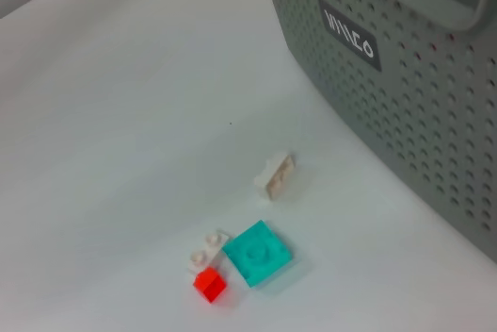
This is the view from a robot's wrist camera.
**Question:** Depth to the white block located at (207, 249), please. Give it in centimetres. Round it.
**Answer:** It's about 36 centimetres away.

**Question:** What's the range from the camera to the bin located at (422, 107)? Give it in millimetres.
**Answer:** It's 262 millimetres away.

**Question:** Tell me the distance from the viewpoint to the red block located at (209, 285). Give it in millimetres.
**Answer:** The camera is 342 millimetres from the red block located at (209, 285).

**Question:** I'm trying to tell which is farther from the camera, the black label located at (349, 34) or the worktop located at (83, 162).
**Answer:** The worktop is deeper.

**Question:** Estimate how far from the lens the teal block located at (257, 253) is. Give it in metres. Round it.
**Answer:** It's roughly 0.35 metres from the lens.

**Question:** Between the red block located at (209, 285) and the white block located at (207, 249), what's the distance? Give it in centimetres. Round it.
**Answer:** I get 3 centimetres.

